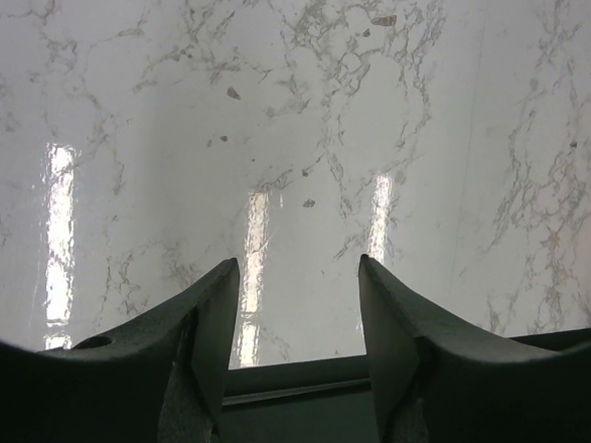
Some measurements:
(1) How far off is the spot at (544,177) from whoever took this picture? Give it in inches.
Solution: 17.0 inches
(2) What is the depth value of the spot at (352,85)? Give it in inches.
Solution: 12.9 inches
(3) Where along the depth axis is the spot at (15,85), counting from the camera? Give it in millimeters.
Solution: 240 millimeters
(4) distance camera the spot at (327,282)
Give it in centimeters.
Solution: 34.4 centimeters
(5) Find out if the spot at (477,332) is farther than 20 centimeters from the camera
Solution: no
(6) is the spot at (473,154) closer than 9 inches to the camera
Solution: no
